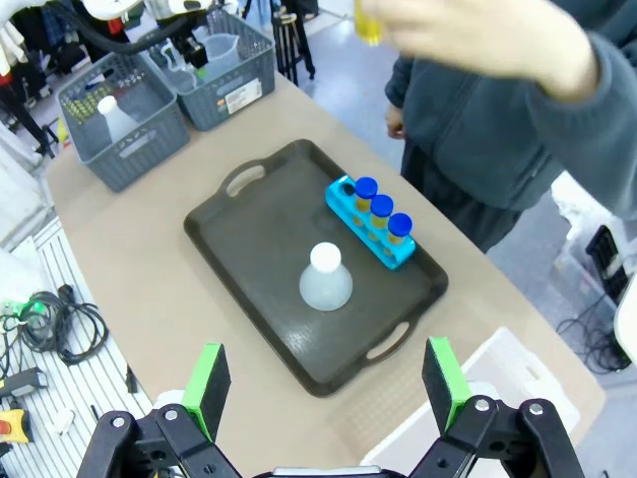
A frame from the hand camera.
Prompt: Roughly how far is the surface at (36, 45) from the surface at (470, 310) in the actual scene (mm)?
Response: ~1930 mm

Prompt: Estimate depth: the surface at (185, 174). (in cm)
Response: ~69.8 cm

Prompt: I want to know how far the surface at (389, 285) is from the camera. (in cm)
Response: ~59.1 cm

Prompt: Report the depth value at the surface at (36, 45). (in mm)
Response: ~1152 mm

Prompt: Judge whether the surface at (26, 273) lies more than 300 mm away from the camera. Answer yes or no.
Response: yes

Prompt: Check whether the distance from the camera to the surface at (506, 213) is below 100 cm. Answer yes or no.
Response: yes

